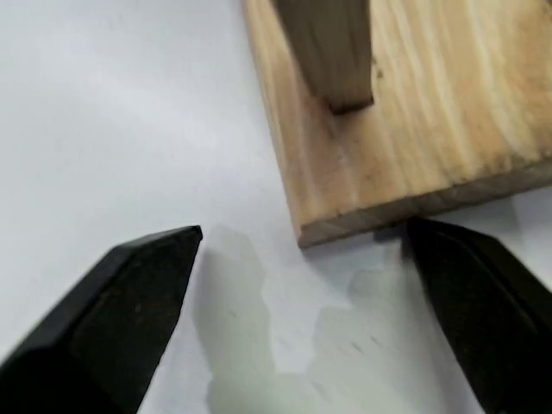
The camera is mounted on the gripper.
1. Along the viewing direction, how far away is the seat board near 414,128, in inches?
Roughly 3.0in.
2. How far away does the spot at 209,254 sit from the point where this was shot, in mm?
106mm, roughly.
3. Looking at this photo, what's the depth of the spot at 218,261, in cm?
Looks like 10.5cm.
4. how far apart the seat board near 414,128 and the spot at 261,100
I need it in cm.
Looks like 6.9cm.
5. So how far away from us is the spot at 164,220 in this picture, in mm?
111mm from the camera.
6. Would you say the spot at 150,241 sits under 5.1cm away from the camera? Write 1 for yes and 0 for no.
0
